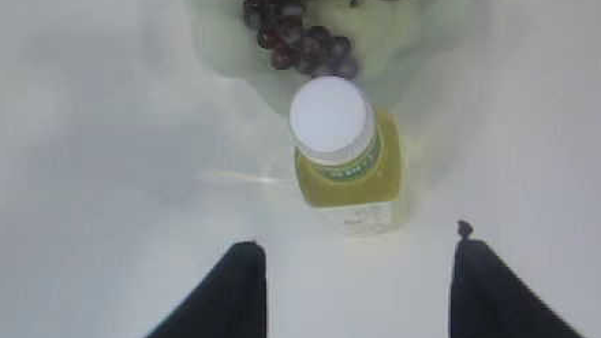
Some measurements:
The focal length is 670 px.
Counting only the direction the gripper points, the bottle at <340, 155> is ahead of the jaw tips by 19.0 centimetres.
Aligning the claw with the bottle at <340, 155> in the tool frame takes 0.6 centimetres to the left and 6.0 centimetres down.
